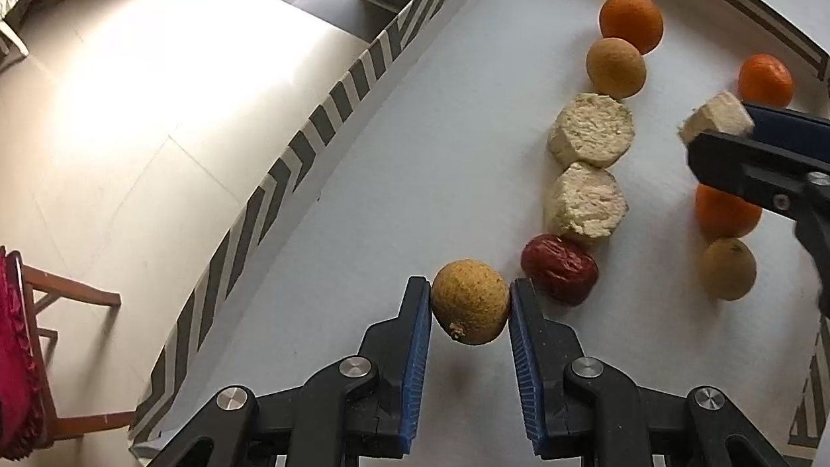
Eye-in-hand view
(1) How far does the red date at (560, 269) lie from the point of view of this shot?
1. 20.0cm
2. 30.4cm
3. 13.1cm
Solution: 3
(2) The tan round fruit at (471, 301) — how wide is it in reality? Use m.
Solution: 0.022m
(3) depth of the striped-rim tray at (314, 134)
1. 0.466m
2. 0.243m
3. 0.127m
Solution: 3
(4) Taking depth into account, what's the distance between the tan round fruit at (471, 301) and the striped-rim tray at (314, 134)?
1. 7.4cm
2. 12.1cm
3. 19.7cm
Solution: 1
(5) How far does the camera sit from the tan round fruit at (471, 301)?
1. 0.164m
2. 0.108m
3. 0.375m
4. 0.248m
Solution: 2
